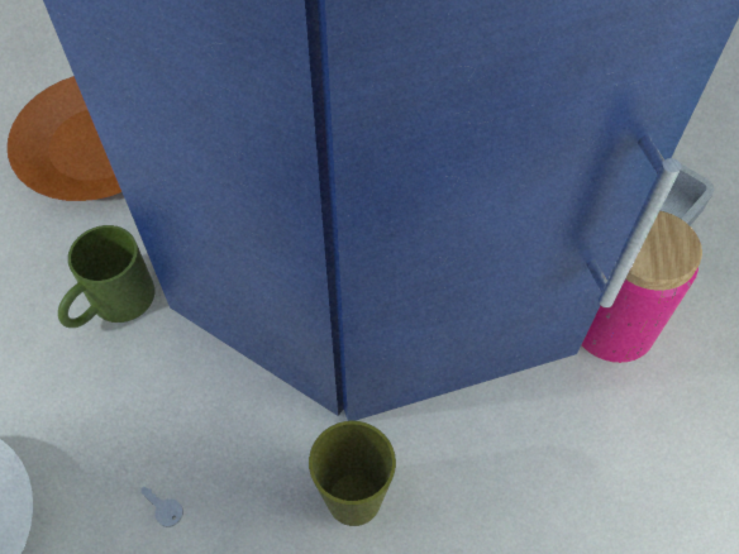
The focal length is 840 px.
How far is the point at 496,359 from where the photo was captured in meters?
0.76

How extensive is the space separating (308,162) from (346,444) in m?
0.31

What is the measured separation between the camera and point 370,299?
0.59 metres

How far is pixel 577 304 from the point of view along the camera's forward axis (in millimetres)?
716

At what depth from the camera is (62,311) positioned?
2.538 feet

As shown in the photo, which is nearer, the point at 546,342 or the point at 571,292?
the point at 571,292

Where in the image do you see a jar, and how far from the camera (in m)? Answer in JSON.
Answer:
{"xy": [647, 292], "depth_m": 0.702}

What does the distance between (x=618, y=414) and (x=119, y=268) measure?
51.6 centimetres

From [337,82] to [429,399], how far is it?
445mm

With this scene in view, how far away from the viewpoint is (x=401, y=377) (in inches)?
28.64

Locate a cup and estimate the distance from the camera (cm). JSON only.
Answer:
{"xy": [352, 469], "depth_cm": 74.1}

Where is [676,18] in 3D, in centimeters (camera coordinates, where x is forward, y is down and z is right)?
(45.0, -13.5, 16.0)

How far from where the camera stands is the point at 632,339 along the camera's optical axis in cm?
76.6

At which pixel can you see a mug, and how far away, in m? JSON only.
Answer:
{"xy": [105, 262], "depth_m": 0.847}

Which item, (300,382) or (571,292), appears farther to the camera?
(300,382)

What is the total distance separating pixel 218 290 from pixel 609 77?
0.38 meters

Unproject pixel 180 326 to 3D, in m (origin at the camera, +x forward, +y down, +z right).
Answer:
(0.832, 0.050, -0.190)

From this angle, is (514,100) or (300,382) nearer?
(514,100)

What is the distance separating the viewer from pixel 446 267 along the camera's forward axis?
23.28 inches

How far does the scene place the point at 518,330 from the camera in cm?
72.3
